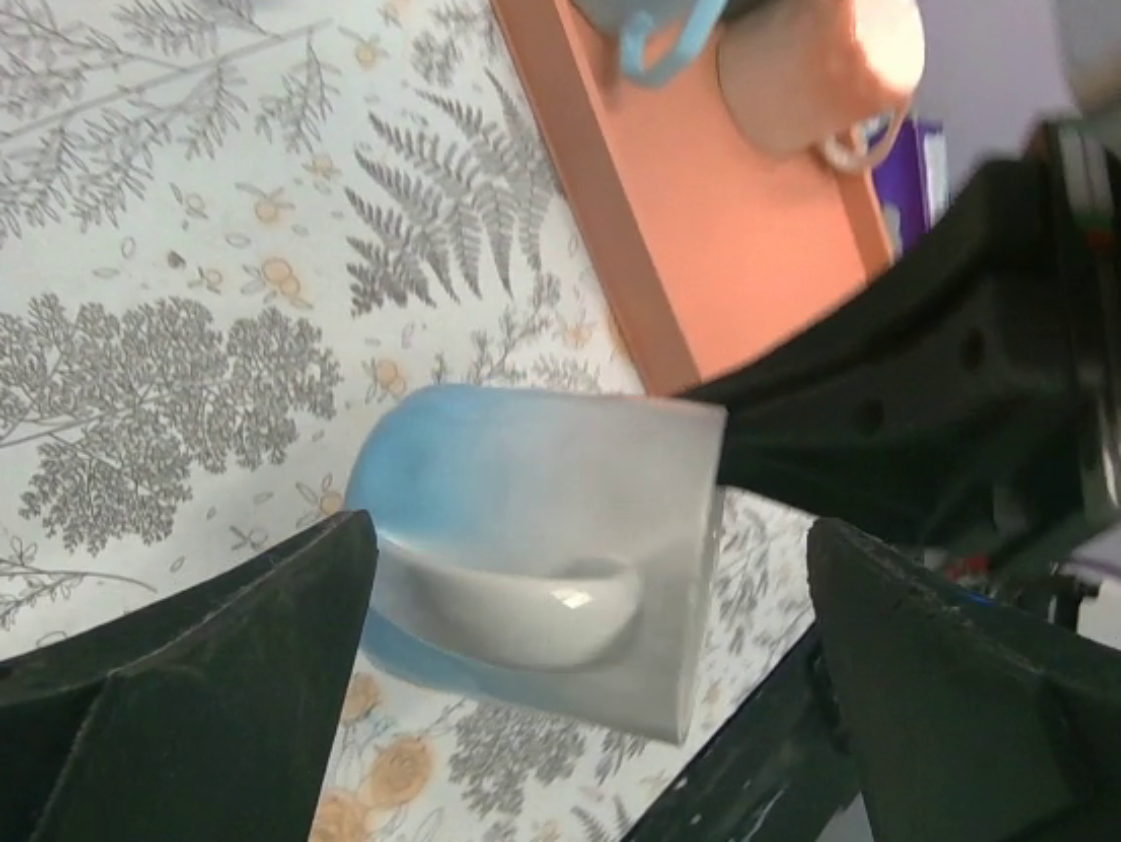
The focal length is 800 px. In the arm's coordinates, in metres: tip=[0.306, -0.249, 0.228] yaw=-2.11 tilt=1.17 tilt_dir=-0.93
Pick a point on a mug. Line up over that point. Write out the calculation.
Mug: at (821, 61)
Spot straight below the gripper: (481, 533)
Offset right in the image ≈ 0.254 m
Offset up in the image ≈ 0.257 m
Image right, in the arm's axes = (cos(yaw), sin(yaw)) = (cos(-2.11), sin(-2.11)) = (-0.513, -0.858)
Image up, in the arm's axes = (-sin(yaw), cos(yaw)) = (0.858, -0.513)
Move = offset right × image right + offset up × image up = 0.254 × (-0.513, -0.858) + 0.257 × (0.858, -0.513) = (0.090, -0.350) m
Goal = tip + move = (0.306, -0.249) + (0.090, -0.350) = (0.396, -0.599) m
Distance to move = √(0.090² + (-0.350)²) = 0.361 m
Already lined up (within 0.02 m)? 0.361 ≥ 0.02, so no
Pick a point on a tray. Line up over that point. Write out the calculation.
Tray: at (722, 246)
Spot straight below the gripper: (481, 533)
Offset right in the image ≈ 0.257 m
Offset up in the image ≈ 0.175 m
Image right, in the arm's axes = (cos(yaw), sin(yaw)) = (cos(-2.11), sin(-2.11)) = (-0.513, -0.858)
Image up, in the arm's axes = (-sin(yaw), cos(yaw)) = (0.858, -0.513)
Move = offset right × image right + offset up × image up = 0.257 × (-0.513, -0.858) + 0.175 × (0.858, -0.513) = (0.018, -0.310) m
Goal = tip + move = (0.306, -0.249) + (0.018, -0.310) = (0.324, -0.559) m
Distance to move = √(0.018² + (-0.310)²) = 0.311 m
Already lined up (within 0.02 m)? 0.311 ≥ 0.02, so no
